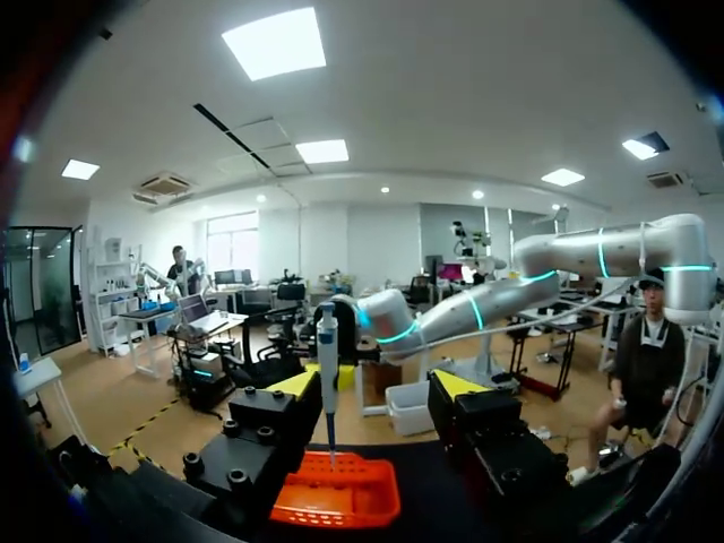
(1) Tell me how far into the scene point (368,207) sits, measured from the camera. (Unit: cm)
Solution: About 492.3 centimeters.
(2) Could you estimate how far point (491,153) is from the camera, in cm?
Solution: Approximately 257.5 centimeters.
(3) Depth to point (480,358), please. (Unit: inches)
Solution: 84.9 inches or so.
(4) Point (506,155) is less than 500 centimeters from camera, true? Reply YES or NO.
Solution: YES.
